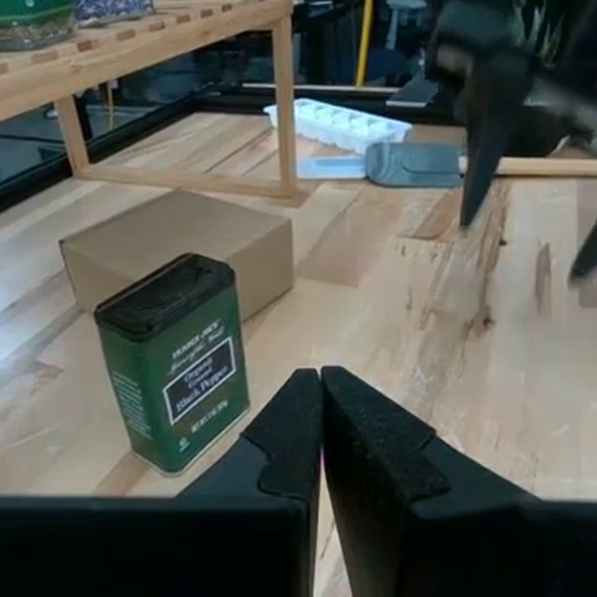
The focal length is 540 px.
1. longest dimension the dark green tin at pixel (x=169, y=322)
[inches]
3.6 in
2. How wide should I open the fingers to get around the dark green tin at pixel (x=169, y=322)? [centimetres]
6.4 cm
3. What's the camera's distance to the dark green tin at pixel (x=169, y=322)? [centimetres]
22.0 cm
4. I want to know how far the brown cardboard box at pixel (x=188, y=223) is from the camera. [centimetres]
35.9 cm
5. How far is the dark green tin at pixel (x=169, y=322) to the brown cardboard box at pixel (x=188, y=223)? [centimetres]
15.3 cm
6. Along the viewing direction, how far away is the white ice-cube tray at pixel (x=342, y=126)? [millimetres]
635 mm
